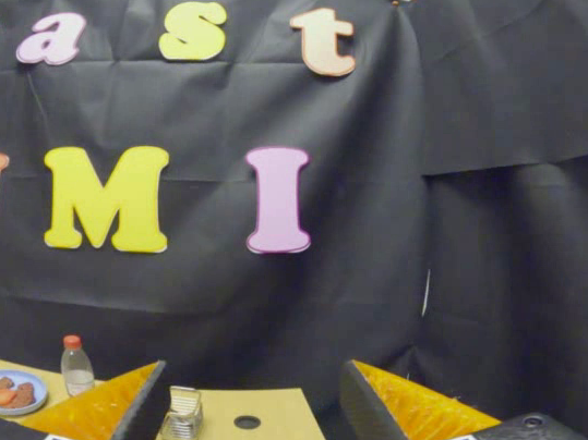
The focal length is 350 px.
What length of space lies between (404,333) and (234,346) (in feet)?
1.592

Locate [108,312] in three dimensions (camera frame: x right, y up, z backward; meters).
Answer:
(-0.484, -0.285, -0.807)

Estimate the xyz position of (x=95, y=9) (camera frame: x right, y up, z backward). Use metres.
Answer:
(-0.616, 0.783, -0.786)

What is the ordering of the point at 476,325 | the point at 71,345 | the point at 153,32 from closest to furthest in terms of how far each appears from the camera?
the point at 71,345
the point at 476,325
the point at 153,32

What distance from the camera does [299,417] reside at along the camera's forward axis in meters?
0.655

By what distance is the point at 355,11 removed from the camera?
948 millimetres

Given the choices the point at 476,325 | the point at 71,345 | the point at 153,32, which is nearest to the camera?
the point at 71,345

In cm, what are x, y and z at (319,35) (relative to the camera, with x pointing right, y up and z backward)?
(9.0, 64.5, -93.3)

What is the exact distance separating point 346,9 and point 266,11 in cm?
26.4

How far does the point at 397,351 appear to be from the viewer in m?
0.938

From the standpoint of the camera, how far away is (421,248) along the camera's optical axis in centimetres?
94.4

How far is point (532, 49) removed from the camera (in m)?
0.509

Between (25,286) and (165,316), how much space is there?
1.395 feet

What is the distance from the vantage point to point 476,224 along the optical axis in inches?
29.94

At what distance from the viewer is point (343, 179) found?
94.5cm

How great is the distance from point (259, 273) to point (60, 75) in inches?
34.88

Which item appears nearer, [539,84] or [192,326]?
[539,84]

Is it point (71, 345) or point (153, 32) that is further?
point (153, 32)

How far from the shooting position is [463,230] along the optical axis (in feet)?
2.647

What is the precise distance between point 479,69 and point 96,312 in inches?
47.70

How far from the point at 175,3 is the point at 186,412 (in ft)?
4.081

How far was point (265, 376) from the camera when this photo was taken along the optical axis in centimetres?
91.3
